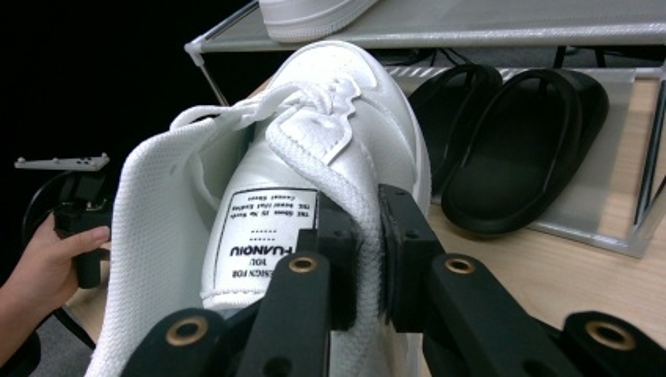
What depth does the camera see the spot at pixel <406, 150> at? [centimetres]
Approximately 16.2 cm.

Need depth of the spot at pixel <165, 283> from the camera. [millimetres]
Around 97 mm.

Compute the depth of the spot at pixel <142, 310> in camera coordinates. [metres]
It's roughly 0.090 m from the lens.

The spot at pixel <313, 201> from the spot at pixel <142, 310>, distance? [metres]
The distance is about 0.056 m.

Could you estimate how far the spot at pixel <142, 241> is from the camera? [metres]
The camera is 0.094 m from the spot at pixel <142, 241>.

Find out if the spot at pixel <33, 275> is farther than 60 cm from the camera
No

